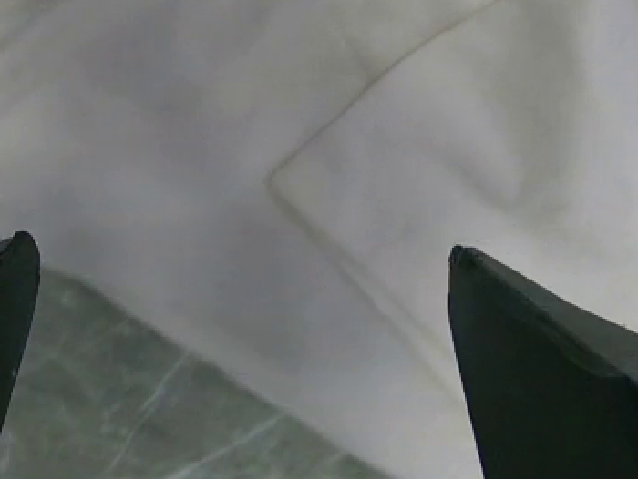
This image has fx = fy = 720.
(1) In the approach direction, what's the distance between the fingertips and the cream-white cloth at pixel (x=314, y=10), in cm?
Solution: about 7.3 cm
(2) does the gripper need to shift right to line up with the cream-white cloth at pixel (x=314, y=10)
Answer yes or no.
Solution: yes
